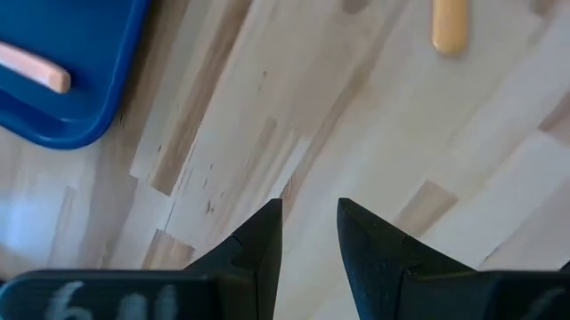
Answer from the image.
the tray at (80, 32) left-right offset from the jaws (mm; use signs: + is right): -179
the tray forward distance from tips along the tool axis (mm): 158
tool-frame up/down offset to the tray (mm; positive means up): 76
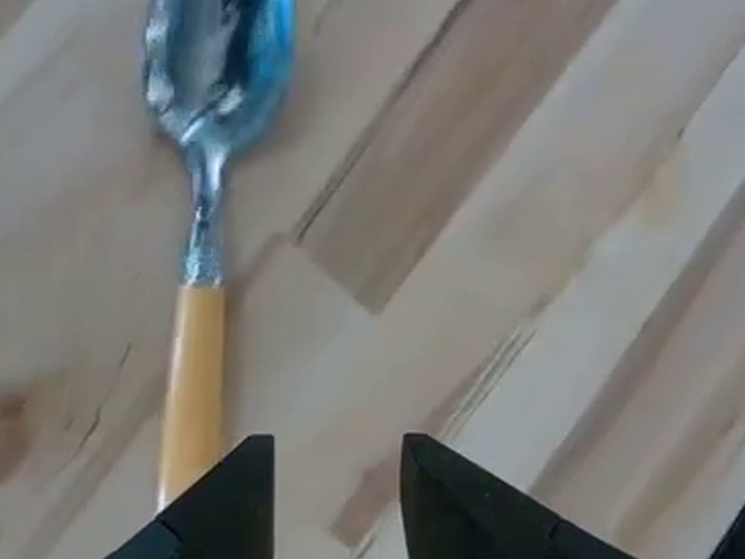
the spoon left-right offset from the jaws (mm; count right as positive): -29
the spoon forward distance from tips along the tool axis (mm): 108
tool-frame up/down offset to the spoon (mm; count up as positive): 76
